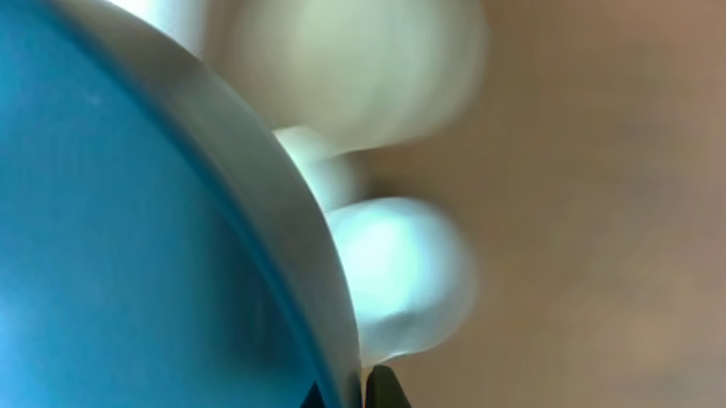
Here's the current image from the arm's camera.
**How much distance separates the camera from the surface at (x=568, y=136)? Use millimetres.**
381 mm

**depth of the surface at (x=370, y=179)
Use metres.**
0.484 m

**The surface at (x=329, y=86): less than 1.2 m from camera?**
yes

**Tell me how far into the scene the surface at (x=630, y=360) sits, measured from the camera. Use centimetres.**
34.8 cm

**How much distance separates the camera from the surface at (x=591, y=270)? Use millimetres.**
366 mm

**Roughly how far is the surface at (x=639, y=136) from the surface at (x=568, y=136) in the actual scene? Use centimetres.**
4.6 cm

